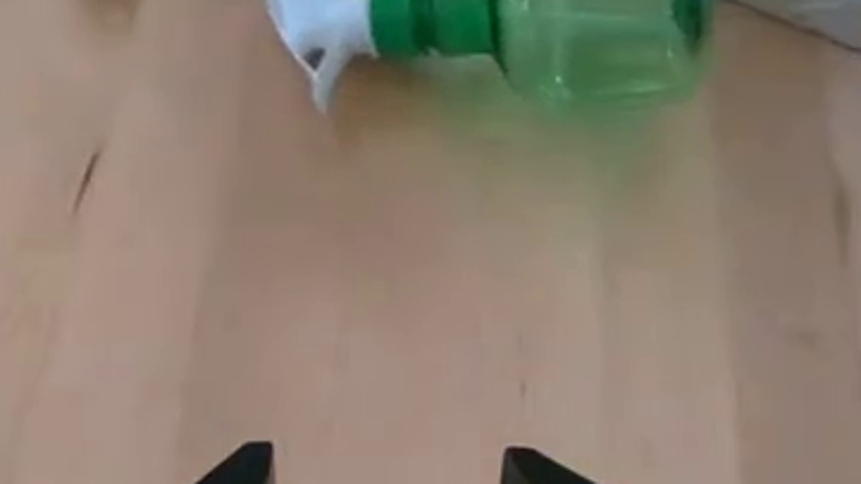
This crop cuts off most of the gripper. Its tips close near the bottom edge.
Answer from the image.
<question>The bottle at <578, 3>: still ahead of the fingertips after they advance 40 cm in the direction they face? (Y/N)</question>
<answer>N</answer>
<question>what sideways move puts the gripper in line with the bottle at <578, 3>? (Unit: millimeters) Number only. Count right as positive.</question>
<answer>+75</answer>
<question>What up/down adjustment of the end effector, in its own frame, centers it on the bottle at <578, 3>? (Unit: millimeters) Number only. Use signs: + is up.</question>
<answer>+74</answer>
